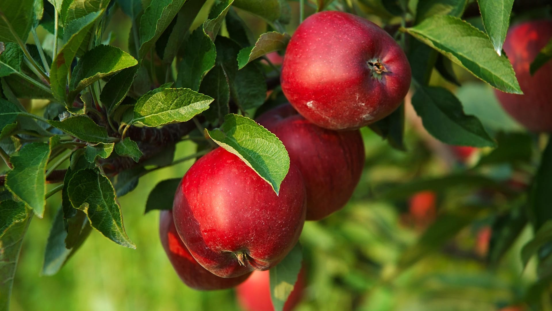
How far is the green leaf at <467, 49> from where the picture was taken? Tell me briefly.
45.8 cm or so.
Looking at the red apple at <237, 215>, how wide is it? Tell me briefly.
7.1 cm or so.
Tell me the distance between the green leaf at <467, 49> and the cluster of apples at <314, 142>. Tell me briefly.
~10.4 cm
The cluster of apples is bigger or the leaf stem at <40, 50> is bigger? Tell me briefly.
Looks like the cluster of apples.
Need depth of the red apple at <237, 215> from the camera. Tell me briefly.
Roughly 43.4 cm.
